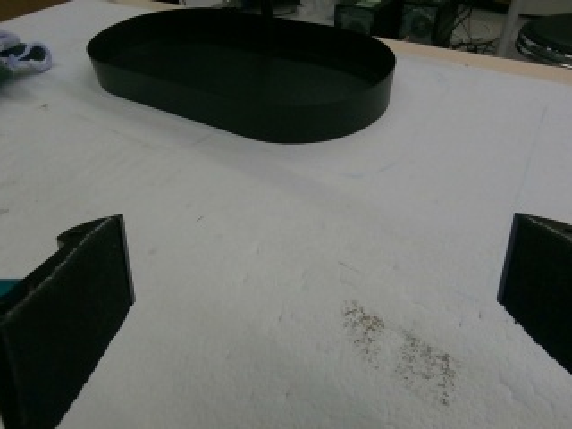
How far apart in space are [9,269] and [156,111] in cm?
17.0

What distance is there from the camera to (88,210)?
23.0cm

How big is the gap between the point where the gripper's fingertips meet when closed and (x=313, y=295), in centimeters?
7.6

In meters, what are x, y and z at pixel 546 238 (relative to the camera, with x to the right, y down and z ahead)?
(0.055, 0.005, 0.084)

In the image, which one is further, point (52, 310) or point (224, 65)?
point (224, 65)

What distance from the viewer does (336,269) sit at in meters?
0.193

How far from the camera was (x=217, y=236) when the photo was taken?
0.693 ft

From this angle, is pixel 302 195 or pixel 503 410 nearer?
pixel 503 410

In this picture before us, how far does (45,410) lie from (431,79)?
14.37 inches

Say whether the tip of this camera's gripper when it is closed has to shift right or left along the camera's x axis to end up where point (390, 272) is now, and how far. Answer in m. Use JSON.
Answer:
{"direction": "right", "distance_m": 0.046}

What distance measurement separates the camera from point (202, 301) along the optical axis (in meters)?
0.181

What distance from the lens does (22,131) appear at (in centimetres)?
30.5

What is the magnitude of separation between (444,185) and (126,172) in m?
0.205

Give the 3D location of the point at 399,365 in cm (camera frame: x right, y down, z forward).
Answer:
(4.5, 6.1, 15.7)

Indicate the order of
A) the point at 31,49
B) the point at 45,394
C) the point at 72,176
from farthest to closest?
the point at 31,49 → the point at 72,176 → the point at 45,394

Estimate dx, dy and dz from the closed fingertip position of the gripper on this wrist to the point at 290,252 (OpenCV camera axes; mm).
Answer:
(-3, 11, 89)

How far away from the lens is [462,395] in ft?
0.483

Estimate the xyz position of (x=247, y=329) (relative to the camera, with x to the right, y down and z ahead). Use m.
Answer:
(-0.017, 0.051, 0.170)

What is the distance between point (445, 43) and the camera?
1695mm

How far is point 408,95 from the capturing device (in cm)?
32.6

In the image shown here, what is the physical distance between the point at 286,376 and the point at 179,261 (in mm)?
82

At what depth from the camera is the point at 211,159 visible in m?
0.264

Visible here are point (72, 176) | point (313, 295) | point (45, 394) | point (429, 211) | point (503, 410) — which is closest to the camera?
point (45, 394)

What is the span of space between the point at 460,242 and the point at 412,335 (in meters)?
0.065

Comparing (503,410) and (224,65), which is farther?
(224,65)

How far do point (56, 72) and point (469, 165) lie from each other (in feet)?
1.313

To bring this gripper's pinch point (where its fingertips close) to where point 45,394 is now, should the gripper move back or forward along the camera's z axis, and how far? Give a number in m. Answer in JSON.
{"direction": "back", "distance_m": 0.052}
